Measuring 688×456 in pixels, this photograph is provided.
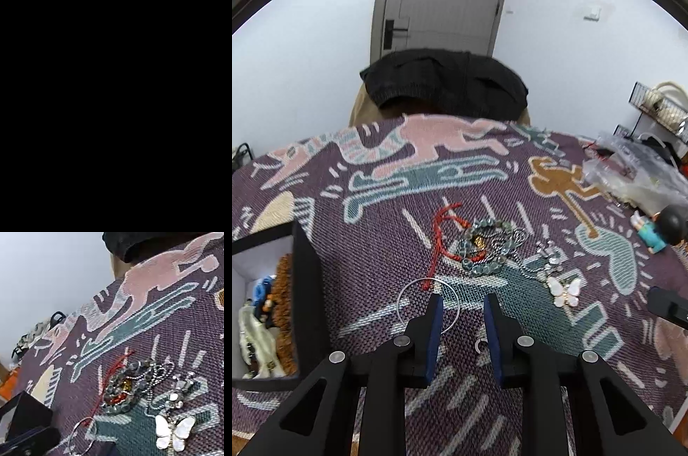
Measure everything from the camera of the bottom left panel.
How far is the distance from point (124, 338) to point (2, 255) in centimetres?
184.7

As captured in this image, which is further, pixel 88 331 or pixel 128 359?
pixel 88 331

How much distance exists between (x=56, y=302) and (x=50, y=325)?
202 mm

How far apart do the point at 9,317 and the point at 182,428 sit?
7.398ft

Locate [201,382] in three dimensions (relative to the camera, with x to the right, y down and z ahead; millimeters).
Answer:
(80, 34, 213)

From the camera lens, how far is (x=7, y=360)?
2532 mm

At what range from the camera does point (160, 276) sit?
435 millimetres

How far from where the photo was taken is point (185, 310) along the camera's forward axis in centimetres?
30.8

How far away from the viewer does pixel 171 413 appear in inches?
8.35

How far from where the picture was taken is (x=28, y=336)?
2062 millimetres

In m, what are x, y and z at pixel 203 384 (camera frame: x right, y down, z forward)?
(0.080, 0.036, 0.210)

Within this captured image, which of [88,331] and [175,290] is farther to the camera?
[88,331]

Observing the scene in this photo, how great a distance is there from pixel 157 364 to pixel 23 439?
161mm

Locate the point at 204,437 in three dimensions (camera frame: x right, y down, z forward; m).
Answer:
(0.069, 0.071, 0.173)

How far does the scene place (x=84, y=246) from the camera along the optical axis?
1.71 m

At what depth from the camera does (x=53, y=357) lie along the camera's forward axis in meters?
0.54

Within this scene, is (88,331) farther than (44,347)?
No

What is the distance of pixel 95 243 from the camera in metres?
1.68

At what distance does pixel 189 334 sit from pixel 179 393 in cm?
8.3

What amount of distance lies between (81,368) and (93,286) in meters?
1.58

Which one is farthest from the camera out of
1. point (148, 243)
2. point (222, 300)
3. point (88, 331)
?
point (148, 243)

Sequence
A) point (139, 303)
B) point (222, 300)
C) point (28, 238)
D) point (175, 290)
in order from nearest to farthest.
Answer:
point (222, 300) → point (175, 290) → point (139, 303) → point (28, 238)

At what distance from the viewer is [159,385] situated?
0.25m
